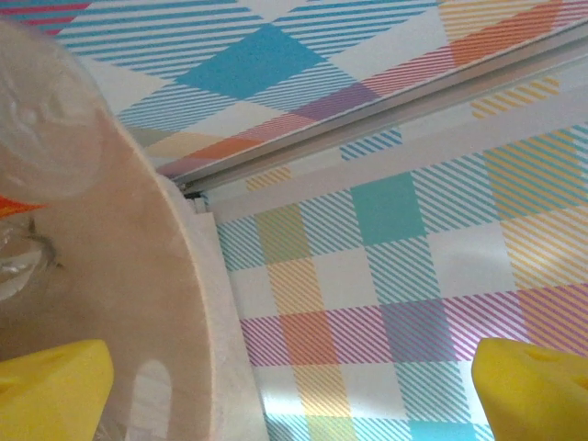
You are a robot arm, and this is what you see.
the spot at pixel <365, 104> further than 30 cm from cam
yes
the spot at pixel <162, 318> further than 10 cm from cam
yes
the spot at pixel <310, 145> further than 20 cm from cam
yes
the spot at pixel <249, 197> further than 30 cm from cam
yes
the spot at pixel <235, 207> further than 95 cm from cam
no
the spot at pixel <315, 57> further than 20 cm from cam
yes
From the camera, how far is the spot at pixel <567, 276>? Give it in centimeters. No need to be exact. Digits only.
41
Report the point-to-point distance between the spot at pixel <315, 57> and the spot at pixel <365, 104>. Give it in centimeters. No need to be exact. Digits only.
19
